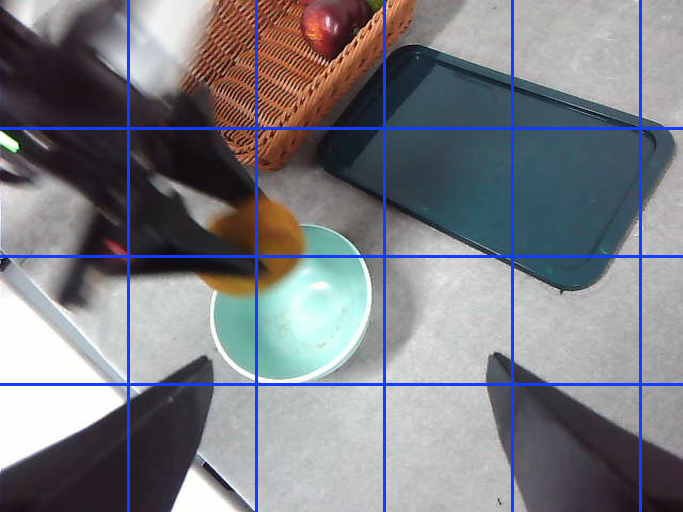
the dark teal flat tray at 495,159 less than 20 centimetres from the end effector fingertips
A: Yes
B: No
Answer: B
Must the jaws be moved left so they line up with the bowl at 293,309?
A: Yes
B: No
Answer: A
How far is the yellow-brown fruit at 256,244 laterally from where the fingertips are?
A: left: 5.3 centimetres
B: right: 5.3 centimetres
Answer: A
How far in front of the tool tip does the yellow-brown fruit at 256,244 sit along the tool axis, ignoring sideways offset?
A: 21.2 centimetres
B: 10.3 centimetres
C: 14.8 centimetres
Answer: C
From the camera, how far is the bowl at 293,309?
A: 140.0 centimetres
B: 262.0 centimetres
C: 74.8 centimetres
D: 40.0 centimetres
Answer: D
